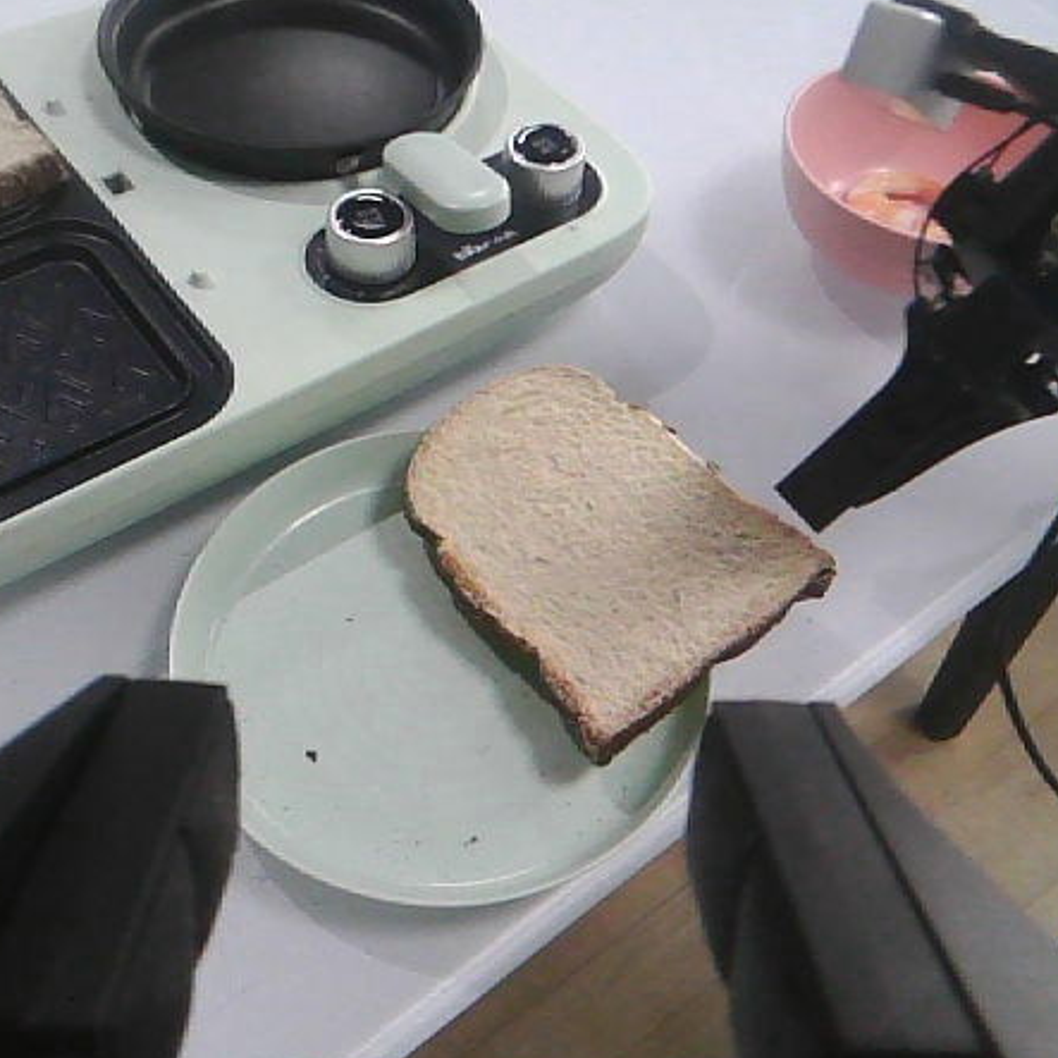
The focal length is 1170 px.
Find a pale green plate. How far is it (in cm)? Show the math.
Pixel: (414, 774)
Opposite edges: (215, 534), (596, 861)
Apparent size = √((596 − 215)² + (861 − 534)²) = 502 px
Physical size ≈ 17.6 cm
Depth = focal length × physical size / apparent size = 1170 × 17.6 / 502 = 41.0 cm
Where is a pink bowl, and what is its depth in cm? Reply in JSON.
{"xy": [865, 165], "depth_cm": 57.8}
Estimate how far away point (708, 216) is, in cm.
57.5
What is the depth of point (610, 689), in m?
0.382
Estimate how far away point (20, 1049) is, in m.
0.071
